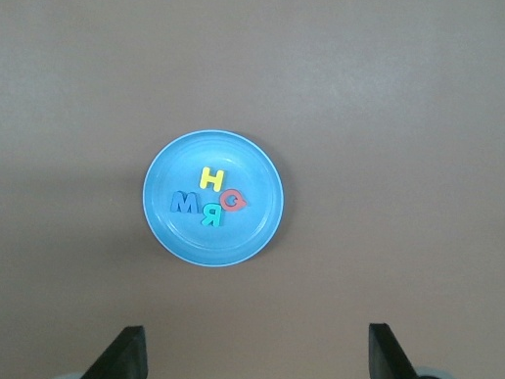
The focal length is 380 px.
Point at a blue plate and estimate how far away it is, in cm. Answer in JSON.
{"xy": [212, 199], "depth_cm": 55.0}
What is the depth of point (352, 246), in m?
0.572
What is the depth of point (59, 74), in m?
0.521
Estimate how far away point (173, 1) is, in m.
0.506
